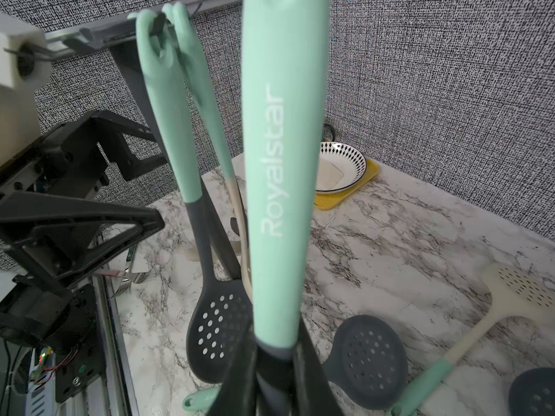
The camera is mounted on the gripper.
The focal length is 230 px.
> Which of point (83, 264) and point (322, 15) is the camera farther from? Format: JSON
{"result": "point (83, 264)"}
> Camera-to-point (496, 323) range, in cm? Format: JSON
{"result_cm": 36.9}
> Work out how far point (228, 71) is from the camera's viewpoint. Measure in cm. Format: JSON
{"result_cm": 72.0}
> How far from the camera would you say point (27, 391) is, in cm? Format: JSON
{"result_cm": 39.7}
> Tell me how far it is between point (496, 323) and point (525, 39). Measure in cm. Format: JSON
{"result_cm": 41.7}
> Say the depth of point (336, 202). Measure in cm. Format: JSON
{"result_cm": 57.5}
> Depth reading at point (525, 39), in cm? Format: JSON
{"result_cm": 36.1}
